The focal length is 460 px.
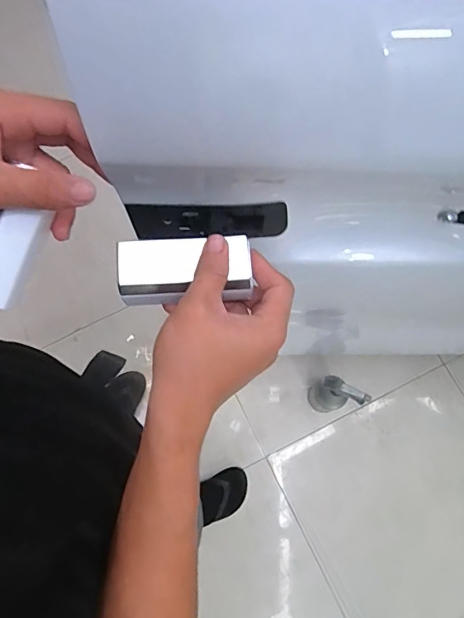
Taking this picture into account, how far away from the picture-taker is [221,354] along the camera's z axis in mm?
303

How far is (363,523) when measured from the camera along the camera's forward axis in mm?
1267

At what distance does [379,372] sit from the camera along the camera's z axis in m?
1.363

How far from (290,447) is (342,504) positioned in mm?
230

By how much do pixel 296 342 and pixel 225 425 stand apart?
0.360 meters

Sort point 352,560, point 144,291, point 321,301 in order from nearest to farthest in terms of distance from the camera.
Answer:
1. point 144,291
2. point 321,301
3. point 352,560

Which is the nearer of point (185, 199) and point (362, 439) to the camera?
point (185, 199)

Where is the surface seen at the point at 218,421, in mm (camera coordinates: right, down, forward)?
(-38, 326, 1322)

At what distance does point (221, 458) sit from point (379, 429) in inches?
18.66

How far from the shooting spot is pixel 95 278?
1.475m

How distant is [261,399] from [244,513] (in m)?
0.311

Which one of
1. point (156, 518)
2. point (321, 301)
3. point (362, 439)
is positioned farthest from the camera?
point (362, 439)

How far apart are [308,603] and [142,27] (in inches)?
54.18

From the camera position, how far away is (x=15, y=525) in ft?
1.036

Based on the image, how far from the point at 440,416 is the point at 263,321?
1.175 meters

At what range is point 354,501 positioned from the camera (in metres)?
1.304

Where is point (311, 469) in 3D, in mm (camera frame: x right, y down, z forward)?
(240, 487, 1389)

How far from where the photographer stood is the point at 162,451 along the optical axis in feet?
0.968

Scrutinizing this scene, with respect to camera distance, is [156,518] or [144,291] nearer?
[156,518]

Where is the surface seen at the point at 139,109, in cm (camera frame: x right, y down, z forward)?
(-5.8, -12.6, 29.0)

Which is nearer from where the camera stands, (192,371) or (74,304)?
(192,371)

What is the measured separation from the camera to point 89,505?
32.5 cm

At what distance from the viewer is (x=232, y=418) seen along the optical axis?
1.321 metres
